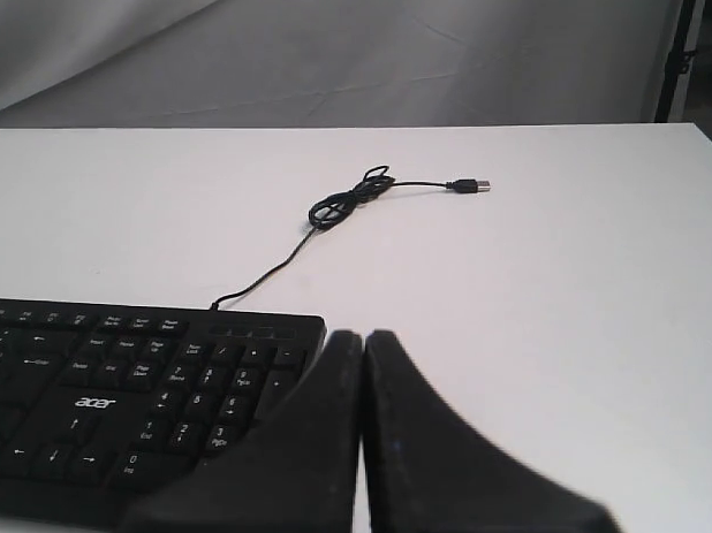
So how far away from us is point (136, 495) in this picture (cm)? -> 26.3
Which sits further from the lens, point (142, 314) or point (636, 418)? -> point (142, 314)
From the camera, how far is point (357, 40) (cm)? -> 97.5
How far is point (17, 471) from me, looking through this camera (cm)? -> 27.3
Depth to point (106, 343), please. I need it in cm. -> 33.7
